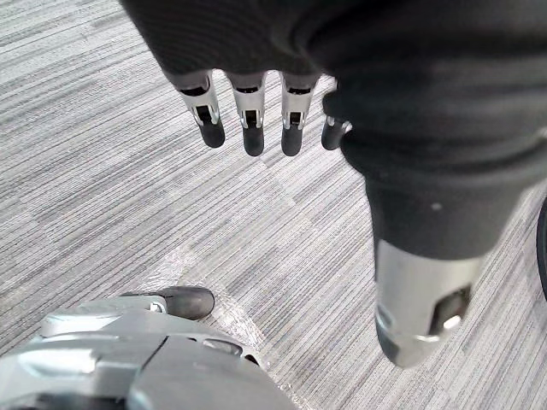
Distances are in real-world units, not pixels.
Point 191,128 lies at a distance from point 267,169 of about 21.6 centimeters.
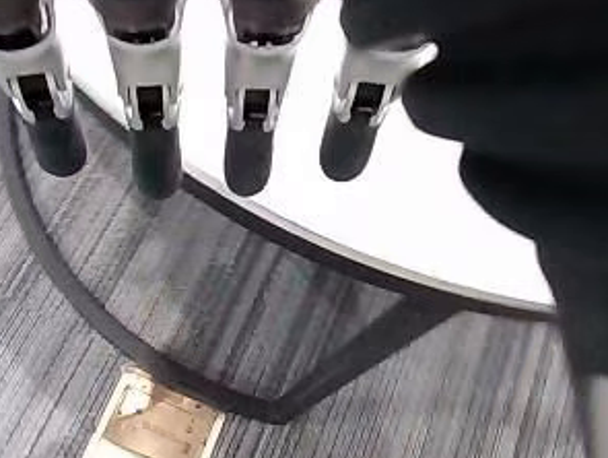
Point 64,448 lies at a distance from point 580,69 of about 51.5 centimeters.
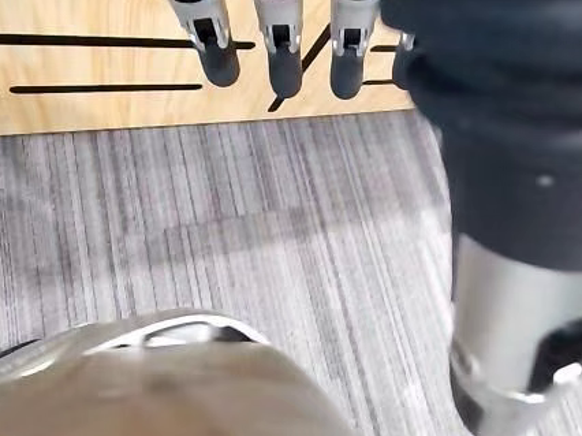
Point 402,70 lies at a distance from point 264,361 of about 16.1 centimeters.
